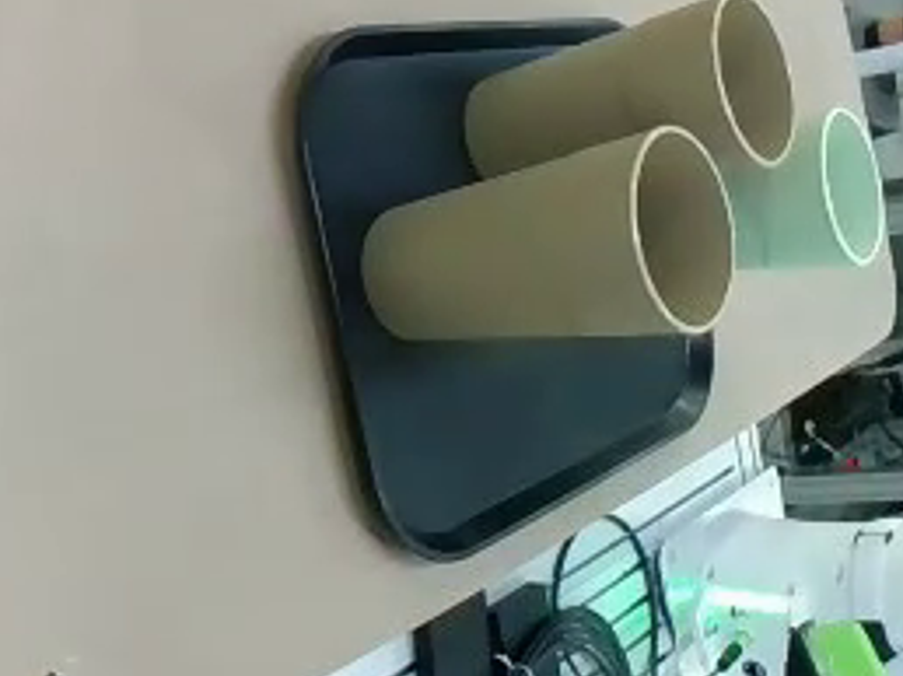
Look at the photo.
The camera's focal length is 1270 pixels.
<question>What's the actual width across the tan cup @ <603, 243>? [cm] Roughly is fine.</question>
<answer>It's about 7 centimeters across.</answer>
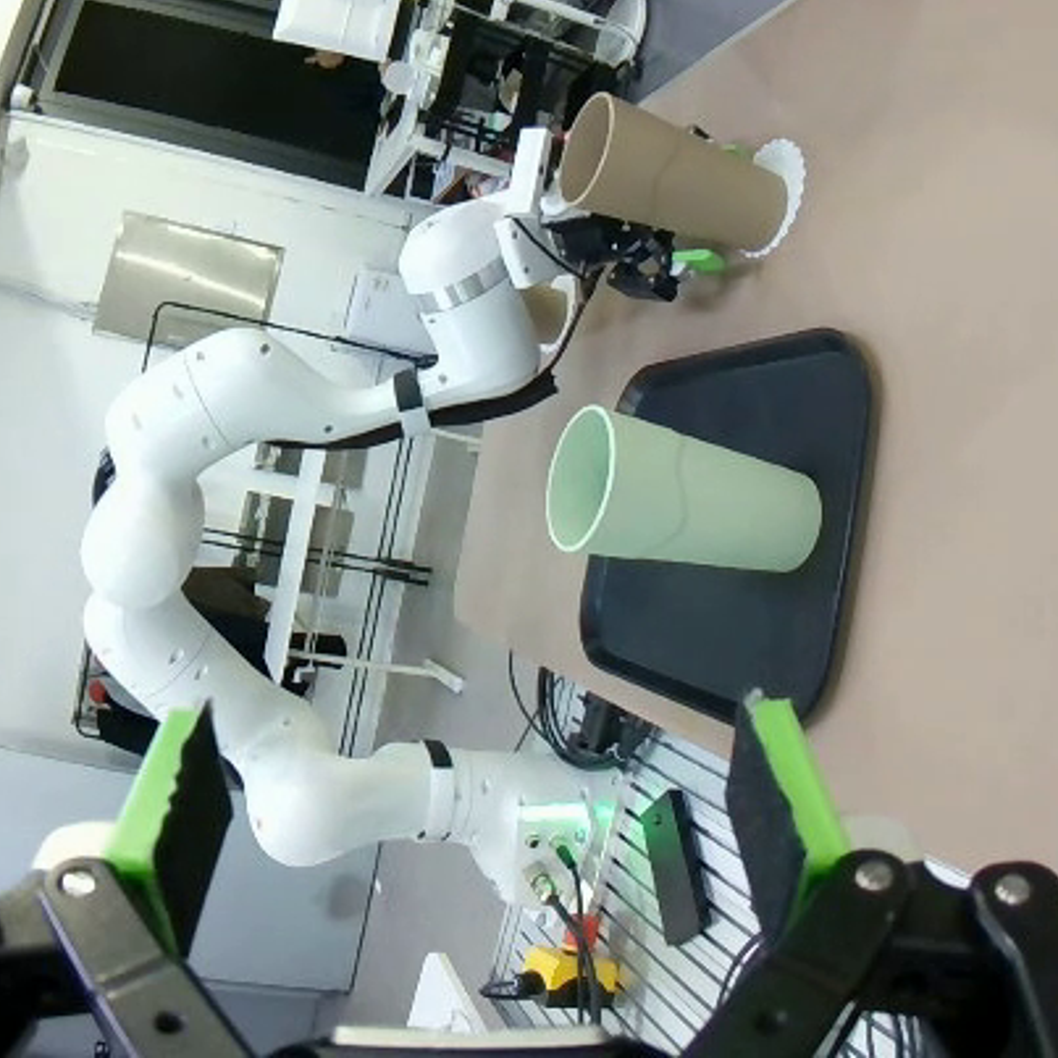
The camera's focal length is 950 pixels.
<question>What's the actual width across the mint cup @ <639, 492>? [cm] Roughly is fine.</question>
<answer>It's about 7 centimeters across.</answer>
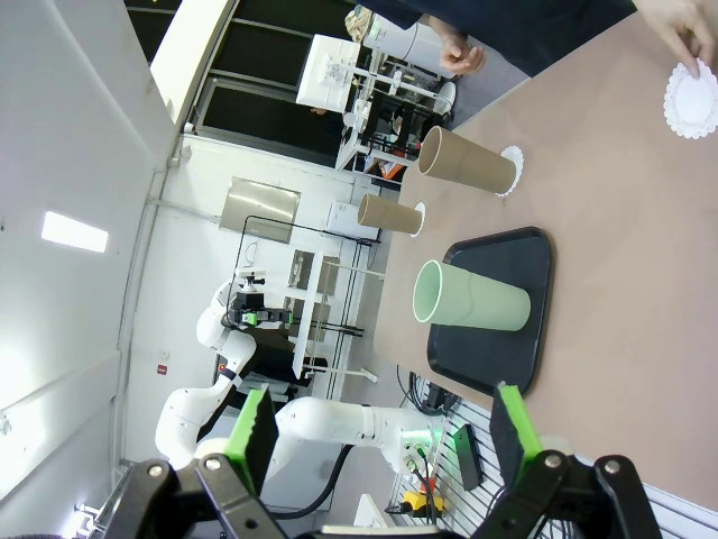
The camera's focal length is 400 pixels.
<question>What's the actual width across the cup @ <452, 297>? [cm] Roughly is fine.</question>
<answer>It's about 7 centimeters across.</answer>
